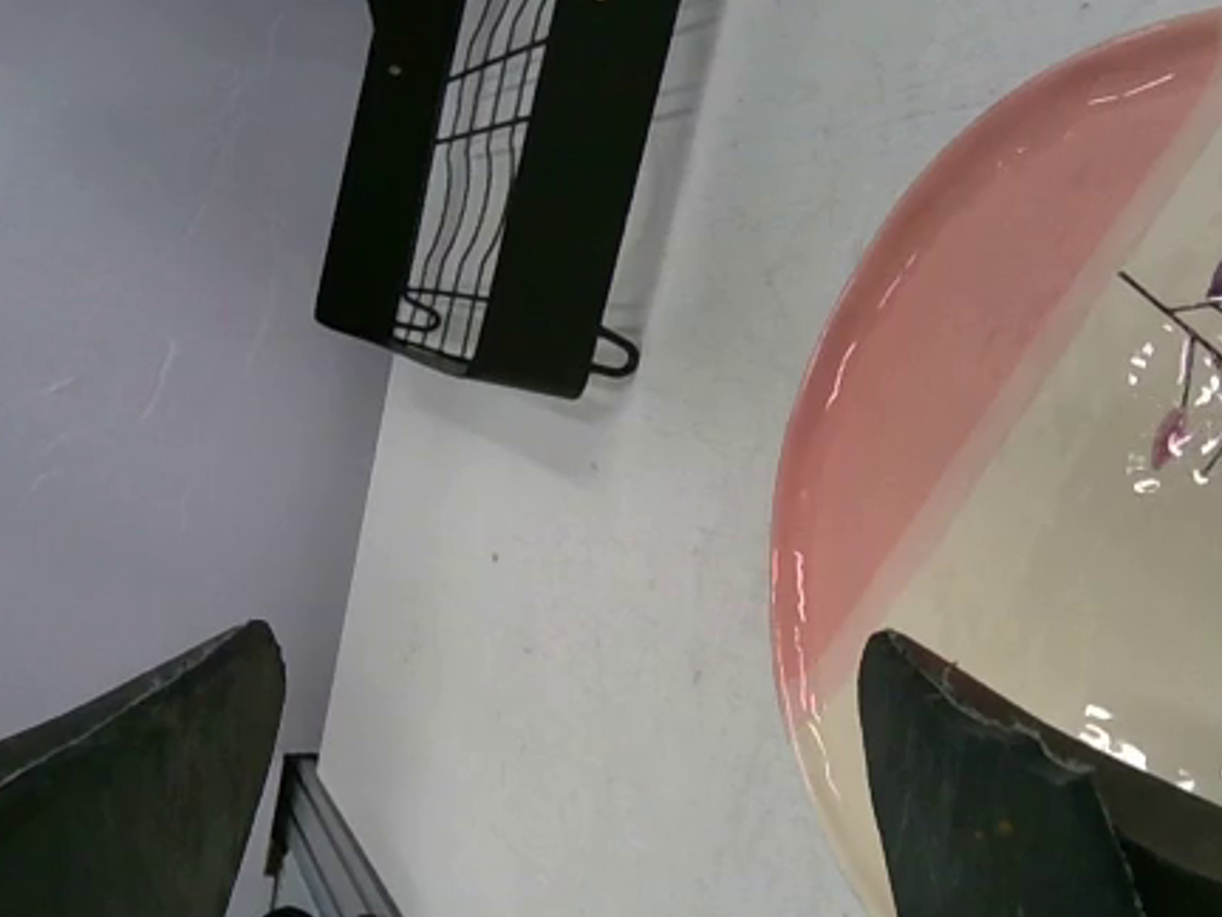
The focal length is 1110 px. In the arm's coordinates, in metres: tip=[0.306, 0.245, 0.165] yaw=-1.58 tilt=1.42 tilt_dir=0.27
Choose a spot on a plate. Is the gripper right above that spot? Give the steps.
Plate: pixel (1152, 434)
Spot straight below the gripper: (1177, 742)
Gap right in the image ≈ 0.009 m, ignoring height (the point only appears left of the landing spot because of the viewpoint)
Gap up in the image ≈ 0.060 m
Image right, in the arm's axes = (cos(yaw), sin(yaw)) = (cos(-1.58), sin(-1.58)) = (-0.009, -1.000)
Image up, in the arm's axes = (-sin(yaw), cos(yaw)) = (1.000, -0.009)
Move = gap right × image right + gap up × image up = 0.009 × (-0.009, -1.000) + 0.060 × (1.000, -0.009) = (0.060, -0.010) m
Target = tip + move = (0.306, 0.245) + (0.060, -0.010) = (0.366, 0.235) m
Distance to move = √(0.060² + (-0.010)²) = 0.061 m
Lined up (within 0.02 m)? 0.061 ≥ 0.02, so no
